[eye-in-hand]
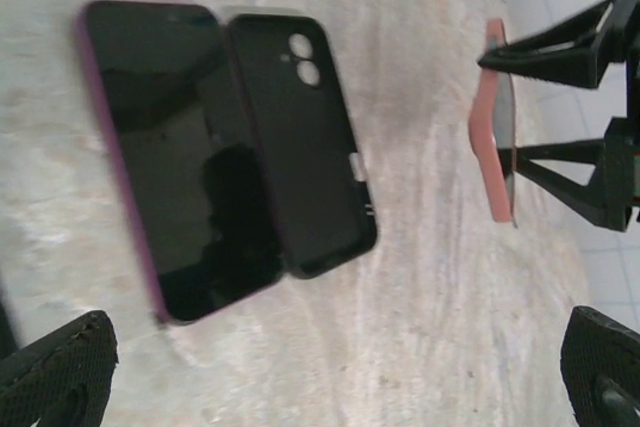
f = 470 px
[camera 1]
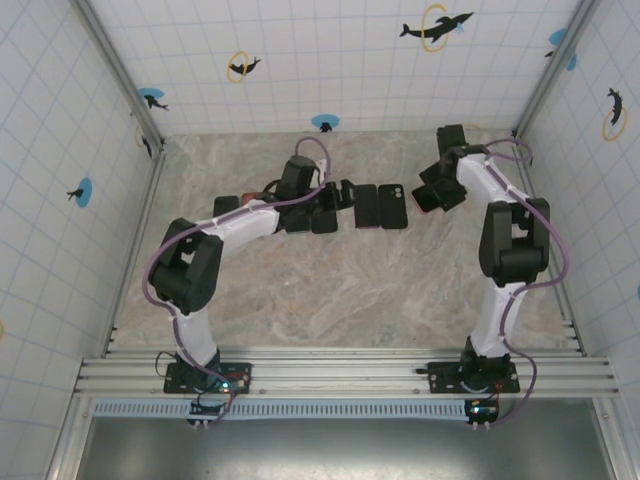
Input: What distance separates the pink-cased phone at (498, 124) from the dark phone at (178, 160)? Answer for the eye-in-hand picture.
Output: They're about 6.8 in apart.
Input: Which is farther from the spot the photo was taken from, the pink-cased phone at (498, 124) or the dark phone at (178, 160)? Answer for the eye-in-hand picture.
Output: The farther one is the pink-cased phone.
